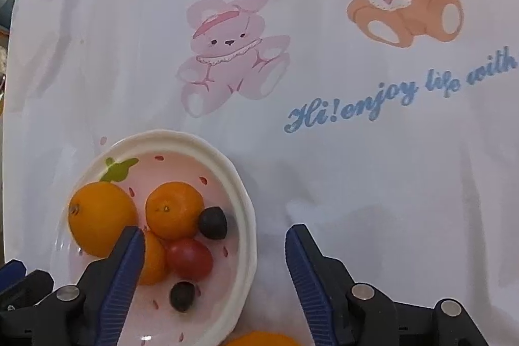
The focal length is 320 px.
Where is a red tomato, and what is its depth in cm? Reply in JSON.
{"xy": [189, 258], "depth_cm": 20.1}
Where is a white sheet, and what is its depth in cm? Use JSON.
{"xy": [452, 226], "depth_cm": 13.8}
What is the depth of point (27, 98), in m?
0.372
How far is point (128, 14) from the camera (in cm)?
37.9
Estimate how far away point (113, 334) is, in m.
0.077
